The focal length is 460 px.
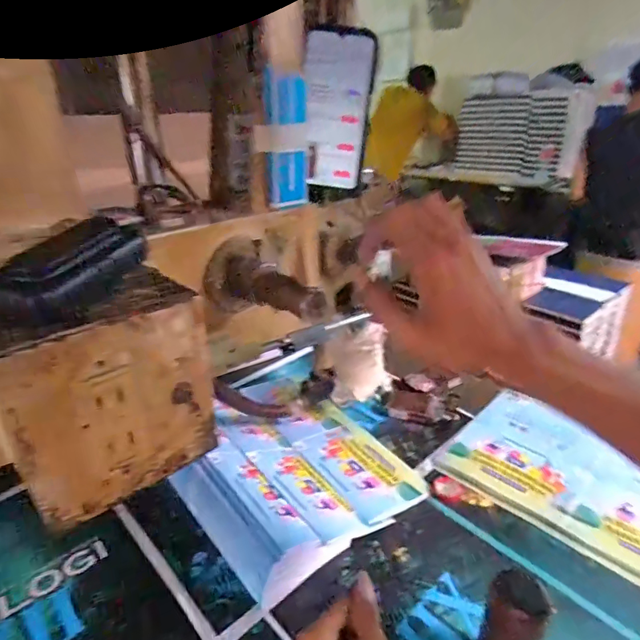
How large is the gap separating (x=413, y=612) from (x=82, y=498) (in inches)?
12.14

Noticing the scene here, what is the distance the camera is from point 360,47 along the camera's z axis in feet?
1.556

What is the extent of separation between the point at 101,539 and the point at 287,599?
0.208 m

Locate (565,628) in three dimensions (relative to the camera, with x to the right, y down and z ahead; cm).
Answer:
(21.9, 27.5, 41.0)

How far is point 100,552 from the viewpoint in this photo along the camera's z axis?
1.544 feet

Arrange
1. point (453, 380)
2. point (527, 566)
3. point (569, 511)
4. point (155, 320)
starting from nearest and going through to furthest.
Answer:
point (155, 320), point (527, 566), point (569, 511), point (453, 380)

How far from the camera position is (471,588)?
0.440 meters

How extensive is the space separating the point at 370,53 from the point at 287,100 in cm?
13.1

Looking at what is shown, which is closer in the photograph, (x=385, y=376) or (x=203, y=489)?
(x=203, y=489)

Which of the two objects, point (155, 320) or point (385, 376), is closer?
point (155, 320)

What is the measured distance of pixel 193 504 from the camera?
0.508 m

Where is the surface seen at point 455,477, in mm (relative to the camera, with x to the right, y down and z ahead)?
(165, 192, 561)

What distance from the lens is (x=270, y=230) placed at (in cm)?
45.2

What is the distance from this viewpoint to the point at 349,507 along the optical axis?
501mm

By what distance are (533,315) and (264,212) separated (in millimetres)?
1279

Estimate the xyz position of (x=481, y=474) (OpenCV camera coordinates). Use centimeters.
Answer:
(19.7, 18.9, 56.1)

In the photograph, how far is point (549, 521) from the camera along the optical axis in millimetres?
506

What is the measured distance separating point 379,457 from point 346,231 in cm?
28.9

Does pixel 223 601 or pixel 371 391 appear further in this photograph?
pixel 371 391

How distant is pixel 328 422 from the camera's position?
2.136 feet

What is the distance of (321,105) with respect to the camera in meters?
0.493

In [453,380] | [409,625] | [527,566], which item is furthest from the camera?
[453,380]

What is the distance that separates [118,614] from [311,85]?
550 mm
